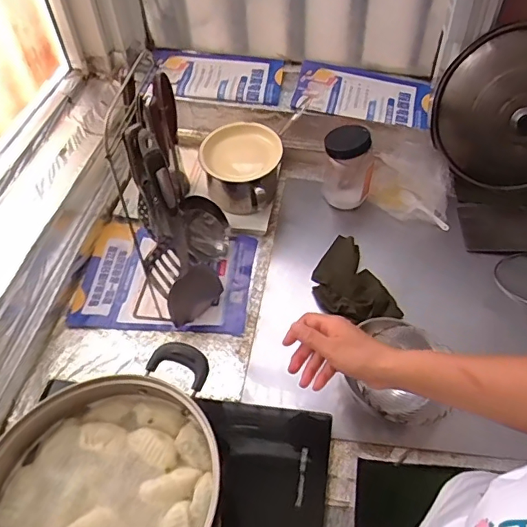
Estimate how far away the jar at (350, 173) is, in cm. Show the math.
Opposite edges: (349, 124), (346, 210)
Physical span ≈ 16.7 cm
Span in pixels = √((349 − 346)² + (210 − 124)²) = 86 px
Focal length ≈ 490 px
Depth = focal length × physical span ÷ span in pixels = 490 × 16.7 ÷ 86 = 95.2 cm
